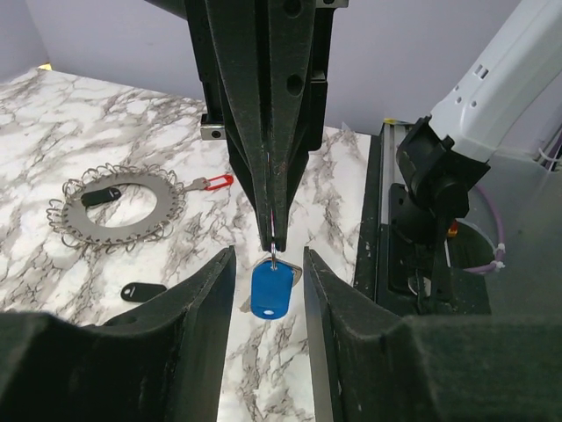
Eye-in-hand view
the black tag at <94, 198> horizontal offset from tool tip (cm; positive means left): 24
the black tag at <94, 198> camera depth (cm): 44
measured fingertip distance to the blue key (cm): 3
